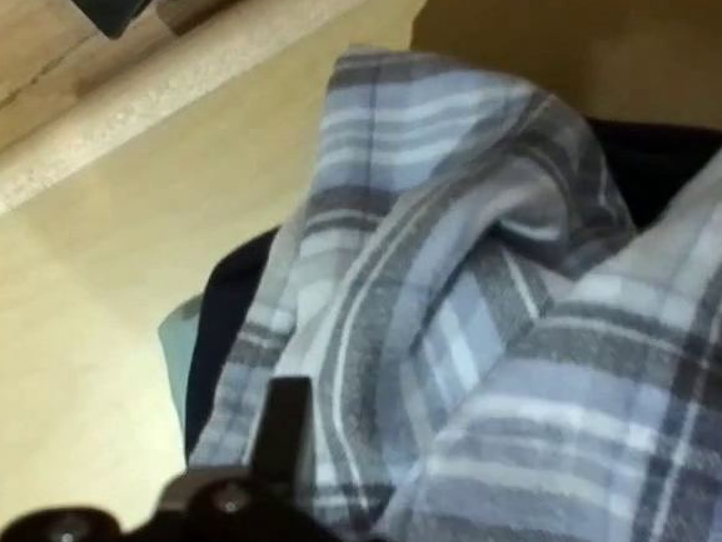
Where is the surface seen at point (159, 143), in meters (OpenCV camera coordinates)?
(-0.081, -0.051, 0.376)

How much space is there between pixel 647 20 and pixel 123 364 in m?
0.25

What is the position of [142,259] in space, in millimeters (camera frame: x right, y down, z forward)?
(-91, -4, 387)

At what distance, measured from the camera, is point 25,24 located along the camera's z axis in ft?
3.23

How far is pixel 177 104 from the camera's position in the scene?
37.2cm

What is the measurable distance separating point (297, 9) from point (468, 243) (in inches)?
6.61

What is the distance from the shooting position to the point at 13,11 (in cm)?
98.6

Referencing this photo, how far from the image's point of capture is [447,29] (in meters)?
0.34

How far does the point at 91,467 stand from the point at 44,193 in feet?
0.40

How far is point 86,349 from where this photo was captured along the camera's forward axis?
0.40 m

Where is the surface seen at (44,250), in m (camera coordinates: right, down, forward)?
(-0.134, -0.008, 0.397)

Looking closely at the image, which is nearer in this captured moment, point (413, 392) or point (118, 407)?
point (413, 392)

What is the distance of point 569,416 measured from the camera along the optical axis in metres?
0.18

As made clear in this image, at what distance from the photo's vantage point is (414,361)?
8.68 inches

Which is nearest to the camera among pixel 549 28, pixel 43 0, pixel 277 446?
pixel 277 446

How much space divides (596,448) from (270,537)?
9.2 cm

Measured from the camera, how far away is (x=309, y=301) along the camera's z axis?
256 mm

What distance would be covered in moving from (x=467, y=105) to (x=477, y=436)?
0.379ft

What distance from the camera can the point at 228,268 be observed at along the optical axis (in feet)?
1.06

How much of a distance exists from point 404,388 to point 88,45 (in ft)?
2.80

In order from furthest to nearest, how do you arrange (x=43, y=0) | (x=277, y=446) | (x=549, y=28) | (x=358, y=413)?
(x=43, y=0) → (x=549, y=28) → (x=358, y=413) → (x=277, y=446)

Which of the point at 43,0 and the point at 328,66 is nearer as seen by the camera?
the point at 328,66

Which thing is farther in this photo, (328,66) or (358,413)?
(328,66)
